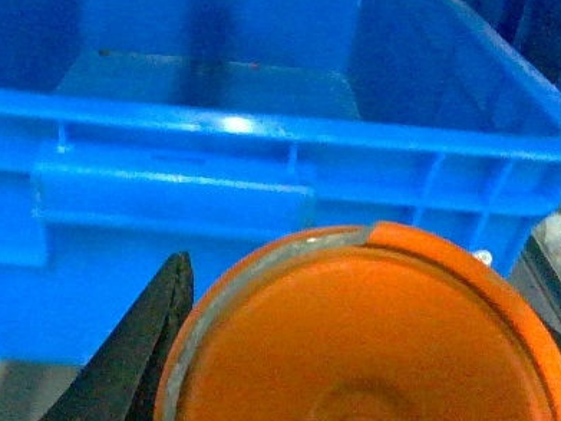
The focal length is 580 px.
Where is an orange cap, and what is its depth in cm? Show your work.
Location: (370, 367)
Edges: (170, 352), (560, 352)
Size in the image = 560 - 170 = 390 px
True size ≈ 4.2 cm
Distance from the camera = focal length × true size / size in the image = 580 × 4.2 / 390 = 6.2 cm
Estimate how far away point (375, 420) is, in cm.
6.0
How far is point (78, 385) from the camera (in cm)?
6.7
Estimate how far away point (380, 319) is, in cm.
6.2
